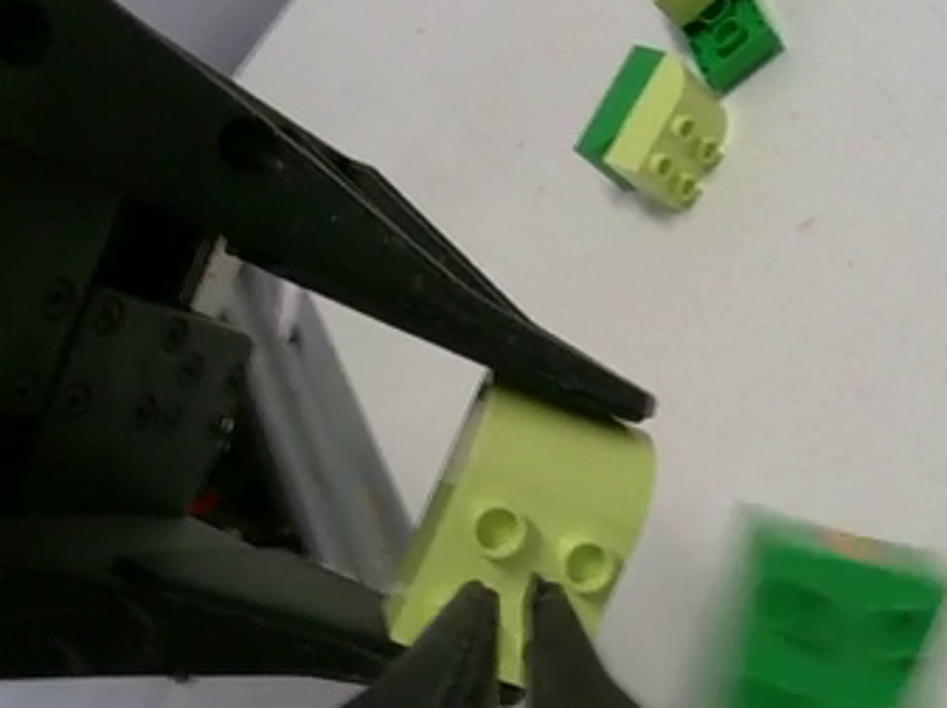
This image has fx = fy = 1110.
Prompt: To approach the dark green lego at (836, 611) from its side facing toward the gripper, should you come in from the left or right, in the camera's view?
Response: left

Prompt: Suppose the dark green lego at (836, 611) were placed in the pale yellow-green lego at (661, 153)'s spot. Would it appear larger in the camera image than it does now?
Response: no

Prompt: If the pale yellow-green lego at (661, 153) were pushed to the right in the image, would it end up nearer the photo's centre?
Response: no

Prompt: Would the pale yellow-green lego at (661, 153) need a longer hook than the dark green lego at (836, 611) to pull it in to the camera?
Response: yes

